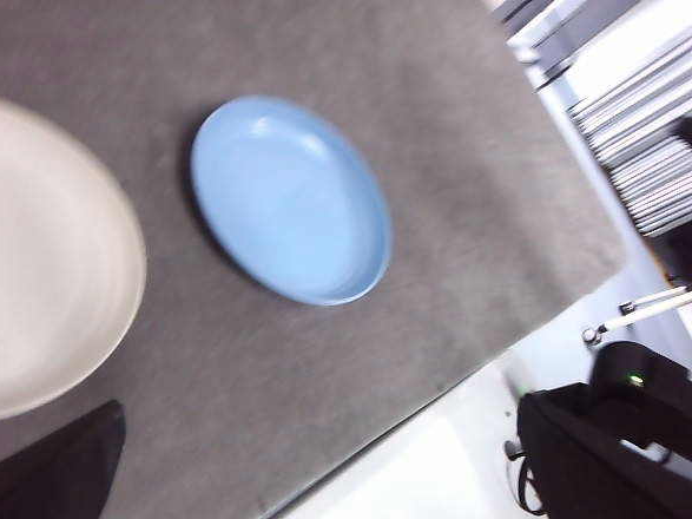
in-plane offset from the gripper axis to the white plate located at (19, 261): Left 7.3 inches / down 1.2 inches
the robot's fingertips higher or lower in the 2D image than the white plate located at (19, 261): Lower
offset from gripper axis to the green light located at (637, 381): Right 10.7 inches / down 6.8 inches
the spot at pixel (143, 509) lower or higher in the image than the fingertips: Lower
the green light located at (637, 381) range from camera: 18.4 inches
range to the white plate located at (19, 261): 12.9 inches
